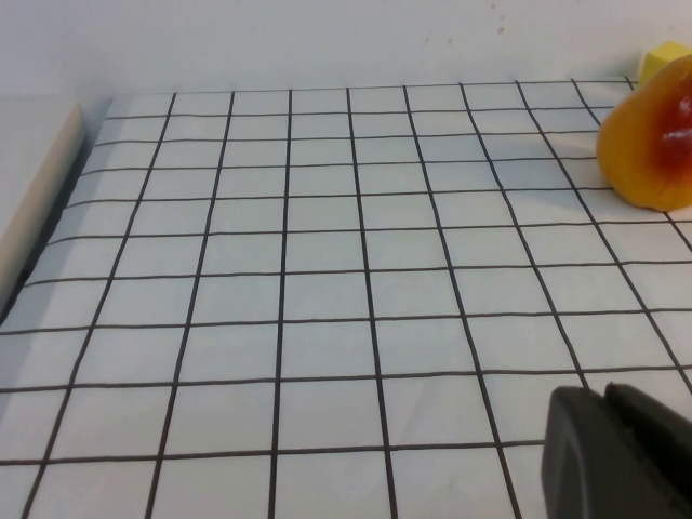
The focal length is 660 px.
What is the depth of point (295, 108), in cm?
55.1
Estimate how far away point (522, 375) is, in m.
0.33
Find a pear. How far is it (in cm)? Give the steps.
Pixel: (655, 145)
Edge pixels: (644, 81), (644, 207)
Span in pixels = 207 − 81 = 126 px
Actual span ≈ 7.9 cm
Depth = focal length × actual span ÷ span in pixels = 660 × 7.9 ÷ 126 = 41.4 cm
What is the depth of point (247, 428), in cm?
30.2
